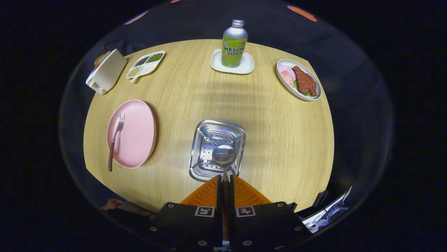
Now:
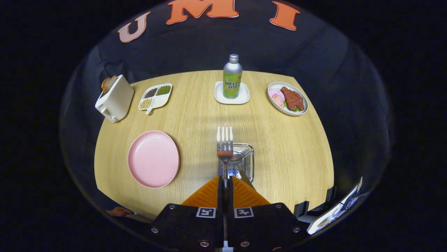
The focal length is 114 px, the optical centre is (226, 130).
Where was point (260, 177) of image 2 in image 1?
[249, 168]
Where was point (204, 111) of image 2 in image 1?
[195, 78]
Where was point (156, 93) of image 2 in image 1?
[146, 61]
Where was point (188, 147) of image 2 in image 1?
[168, 120]
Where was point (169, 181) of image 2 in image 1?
[143, 160]
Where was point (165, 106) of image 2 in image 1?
[152, 73]
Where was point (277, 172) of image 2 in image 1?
[271, 164]
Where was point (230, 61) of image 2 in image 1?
[233, 25]
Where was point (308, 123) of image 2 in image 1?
[318, 112]
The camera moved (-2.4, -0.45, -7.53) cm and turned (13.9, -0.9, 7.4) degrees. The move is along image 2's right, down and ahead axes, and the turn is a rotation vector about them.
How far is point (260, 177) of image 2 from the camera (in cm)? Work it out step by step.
Same point in image 1: (249, 168)
Lens distortion: too large to triangulate
Depth by eye ≈ 29.4 cm
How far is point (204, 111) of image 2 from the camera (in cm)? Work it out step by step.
Same point in image 1: (195, 78)
Lens distortion: too large to triangulate
Depth by eye ≈ 40.2 cm
